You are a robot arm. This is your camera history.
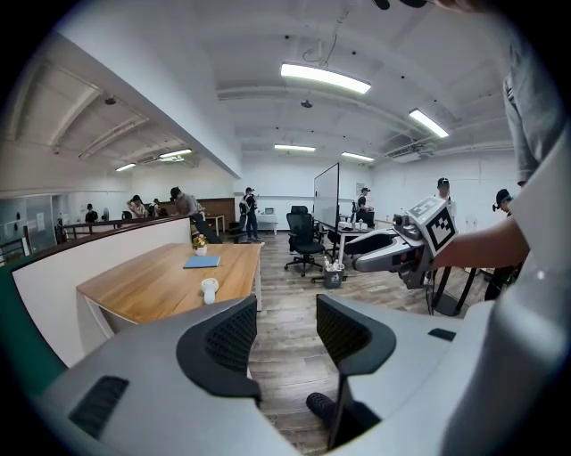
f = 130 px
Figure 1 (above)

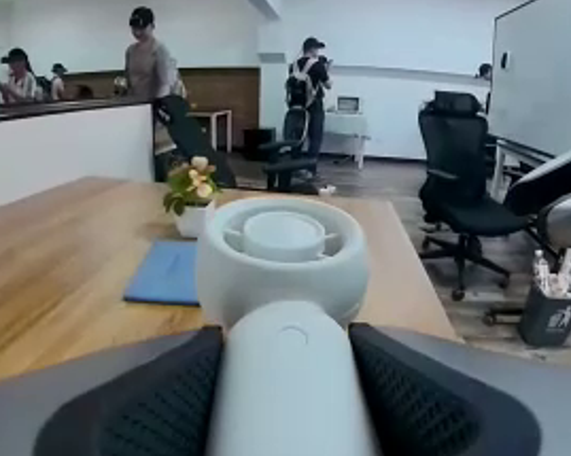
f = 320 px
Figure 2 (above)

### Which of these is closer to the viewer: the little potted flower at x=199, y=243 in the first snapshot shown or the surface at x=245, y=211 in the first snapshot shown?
Of the little potted flower at x=199, y=243 in the first snapshot shown and the surface at x=245, y=211 in the first snapshot shown, the camera is closer to the little potted flower at x=199, y=243 in the first snapshot shown.

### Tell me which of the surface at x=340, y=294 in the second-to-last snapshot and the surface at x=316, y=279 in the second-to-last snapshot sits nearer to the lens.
Looking at the surface at x=340, y=294 in the second-to-last snapshot and the surface at x=316, y=279 in the second-to-last snapshot, what sits nearer the lens is the surface at x=340, y=294 in the second-to-last snapshot.

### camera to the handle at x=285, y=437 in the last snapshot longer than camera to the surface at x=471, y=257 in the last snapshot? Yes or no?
no

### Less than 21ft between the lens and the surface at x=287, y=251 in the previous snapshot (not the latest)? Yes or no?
yes

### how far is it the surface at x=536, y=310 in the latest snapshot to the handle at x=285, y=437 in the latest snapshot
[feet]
The distance of the surface at x=536, y=310 in the latest snapshot from the handle at x=285, y=437 in the latest snapshot is about 5.6ft.

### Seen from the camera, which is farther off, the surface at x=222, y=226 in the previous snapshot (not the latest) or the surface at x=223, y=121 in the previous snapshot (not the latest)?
Comparing the surface at x=223, y=121 in the previous snapshot (not the latest) and the surface at x=222, y=226 in the previous snapshot (not the latest), the more distant object is the surface at x=222, y=226 in the previous snapshot (not the latest).

